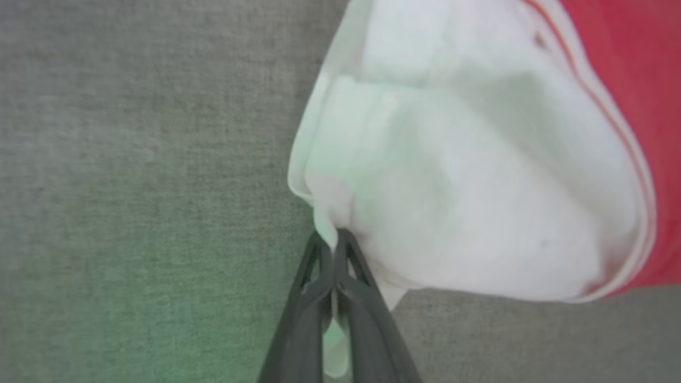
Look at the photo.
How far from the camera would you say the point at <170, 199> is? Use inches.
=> The depth is 3.9in.
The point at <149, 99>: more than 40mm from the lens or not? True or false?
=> True
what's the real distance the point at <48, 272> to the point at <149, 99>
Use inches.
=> Around 2.5in, point to point.
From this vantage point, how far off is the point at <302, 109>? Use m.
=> Roughly 0.103m from the viewpoint.
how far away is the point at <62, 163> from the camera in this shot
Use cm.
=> About 9.1cm.
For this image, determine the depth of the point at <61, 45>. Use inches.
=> That's 3.5in.
